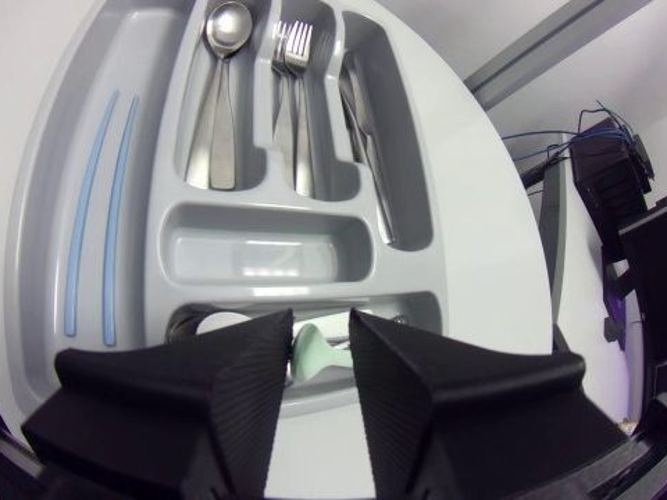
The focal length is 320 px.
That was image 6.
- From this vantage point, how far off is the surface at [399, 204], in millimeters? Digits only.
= 260
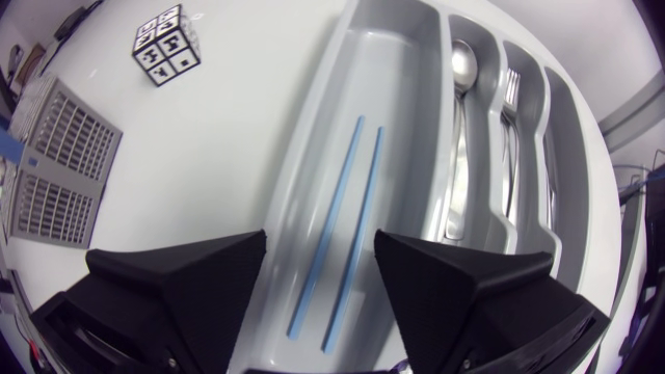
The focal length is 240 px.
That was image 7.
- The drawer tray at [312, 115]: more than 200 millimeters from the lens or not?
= no
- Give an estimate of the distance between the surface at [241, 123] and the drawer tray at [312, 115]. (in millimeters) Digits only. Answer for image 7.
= 87
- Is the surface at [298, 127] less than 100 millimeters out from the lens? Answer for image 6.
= no
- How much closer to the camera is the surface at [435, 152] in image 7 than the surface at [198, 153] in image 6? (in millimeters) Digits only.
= 71
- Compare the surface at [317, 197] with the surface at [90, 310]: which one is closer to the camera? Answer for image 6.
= surface at [90, 310]
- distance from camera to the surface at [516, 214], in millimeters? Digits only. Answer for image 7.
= 159
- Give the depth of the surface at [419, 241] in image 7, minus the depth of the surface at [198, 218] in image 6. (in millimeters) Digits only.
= -80
